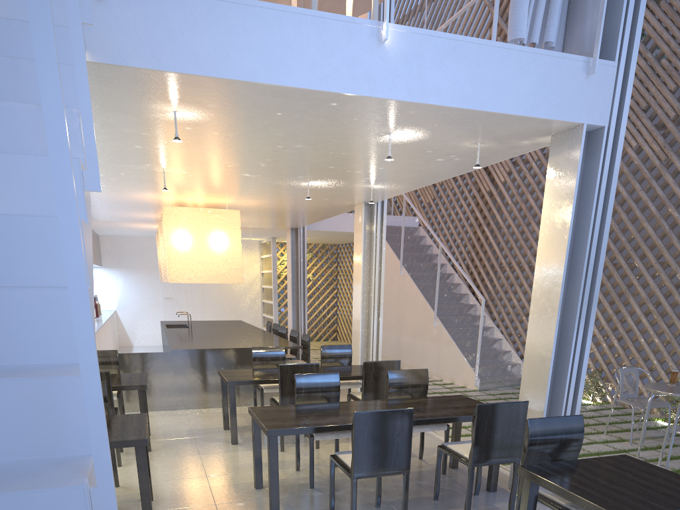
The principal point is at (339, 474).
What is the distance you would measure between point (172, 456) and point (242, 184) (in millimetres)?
1431

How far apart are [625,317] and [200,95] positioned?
3082mm

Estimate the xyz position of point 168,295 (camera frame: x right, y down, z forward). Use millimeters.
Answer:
(-2063, -2150, 6567)

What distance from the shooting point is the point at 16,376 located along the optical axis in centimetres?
60

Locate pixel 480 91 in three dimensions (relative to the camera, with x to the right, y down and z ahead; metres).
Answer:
(0.39, -1.06, 1.51)

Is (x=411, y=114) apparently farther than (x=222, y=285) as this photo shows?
No

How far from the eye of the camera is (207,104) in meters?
1.51

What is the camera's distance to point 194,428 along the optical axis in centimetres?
299

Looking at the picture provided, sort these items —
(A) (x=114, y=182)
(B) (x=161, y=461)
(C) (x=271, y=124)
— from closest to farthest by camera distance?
1. (C) (x=271, y=124)
2. (B) (x=161, y=461)
3. (A) (x=114, y=182)

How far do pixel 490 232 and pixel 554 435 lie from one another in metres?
3.67

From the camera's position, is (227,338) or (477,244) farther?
(477,244)

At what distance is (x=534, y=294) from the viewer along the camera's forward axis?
192 centimetres

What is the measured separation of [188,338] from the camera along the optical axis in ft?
12.9

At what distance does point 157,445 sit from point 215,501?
840 mm

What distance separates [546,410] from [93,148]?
5.48 ft

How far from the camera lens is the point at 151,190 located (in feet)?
9.78

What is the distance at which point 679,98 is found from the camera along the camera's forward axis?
314cm

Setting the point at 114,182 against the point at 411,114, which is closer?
the point at 411,114

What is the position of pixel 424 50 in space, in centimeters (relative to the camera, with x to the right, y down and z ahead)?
(22, -111, 144)

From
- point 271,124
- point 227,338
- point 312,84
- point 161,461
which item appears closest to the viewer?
point 312,84

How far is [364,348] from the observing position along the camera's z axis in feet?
12.1

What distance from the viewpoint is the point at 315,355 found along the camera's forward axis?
6009 millimetres

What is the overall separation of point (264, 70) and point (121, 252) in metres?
5.67
